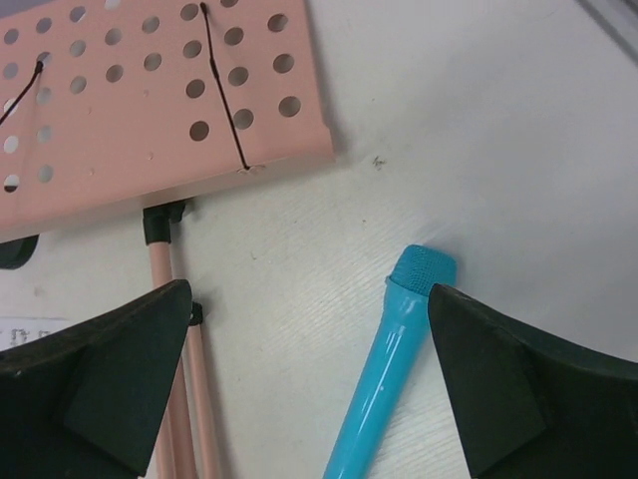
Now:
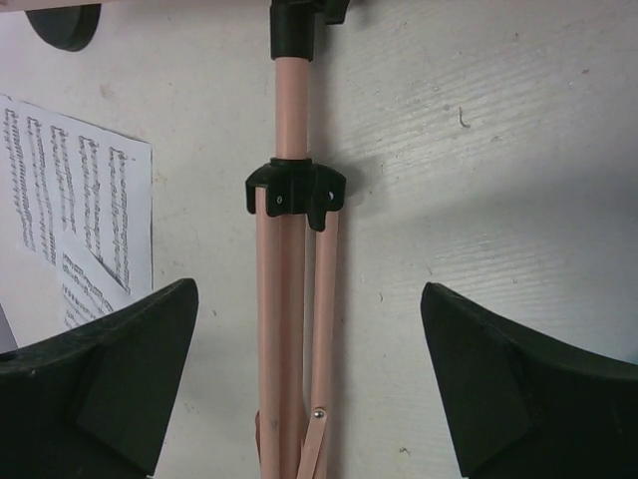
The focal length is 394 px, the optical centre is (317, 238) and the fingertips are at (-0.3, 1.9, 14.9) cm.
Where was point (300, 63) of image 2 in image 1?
[163, 244]
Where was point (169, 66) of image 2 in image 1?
[86, 263]
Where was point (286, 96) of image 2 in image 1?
[156, 263]
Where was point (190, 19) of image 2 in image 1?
[100, 233]
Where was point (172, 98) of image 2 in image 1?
[88, 284]
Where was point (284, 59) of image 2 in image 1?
[153, 244]
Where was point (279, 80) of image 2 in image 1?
[152, 256]
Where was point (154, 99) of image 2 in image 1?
[75, 287]
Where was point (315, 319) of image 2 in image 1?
[196, 409]
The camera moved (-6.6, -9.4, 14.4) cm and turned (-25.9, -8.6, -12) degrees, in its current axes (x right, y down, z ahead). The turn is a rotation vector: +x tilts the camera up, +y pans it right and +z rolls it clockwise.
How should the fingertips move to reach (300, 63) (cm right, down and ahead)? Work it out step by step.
Same point in image 1: (163, 244)
Lens distortion: small
Corrected for the turn = (163, 244) rotated by (25.9, 8.6, 12) degrees = (236, 29)
Parallax in x = 236 − 300 = -64 px
Pixels from centre = 236 − 317 = -81 px
Depth = (focal length × move right − pixels from centre × move ahead) ÷ parallax = (394 × (-6.6) − (-81) × 14.4) ÷ (-64) = (-2600.4 − (-1166.4)) ÷ (-64) = -1434 ÷ (-64) = 22.4 cm
Right of the camera = (x − centre x) × depth ÷ focal length = (300 − 317) × 22.4 ÷ 394 = -1.0 cm
Down from the camera = (y − centre y) × depth ÷ focal length = (63 − 238) × 22.4 ÷ 394 = -9.9 cm
Offset = (right, down, depth) − fingertips = (-1.0, -9.9, 22.4) − (-0.3, 1.9, 14.9) = (-0.7, -11.8, 7.5) cm
Between the fingers? no
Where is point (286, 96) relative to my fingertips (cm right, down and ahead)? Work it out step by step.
Same point in image 1: (156, 263)
Lens distortion: small
Corrected for the turn = (156, 263) rotated by (25.9, 8.6, 12) degrees = (228, 50)
Parallax in x = 228 − 286 = -58 px
Pixels from centre = 228 − 317 = -89 px
Depth = (focal length × move right − pixels from centre × move ahead) ÷ parallax = (394 × (-6.6) − (-89) × 14.4) ÷ (-58) = (-2600.4 − (-1281.6)) ÷ (-58) = -1318.8 ÷ (-58) = 22.7 cm
Right of the camera = (x − centre x) × depth ÷ focal length = (286 − 317) × 22.7 ÷ 394 = -1.8 cm
Down from the camera = (y − centre y) × depth ÷ focal length = (96 − 238) × 22.7 ÷ 394 = -8.2 cm
Offset = (right, down, depth) − fingertips = (-1.8, -8.2, 22.7) − (-0.3, 1.9, 14.9) = (-1.5, -10.1, 7.8) cm
Between the fingers? no
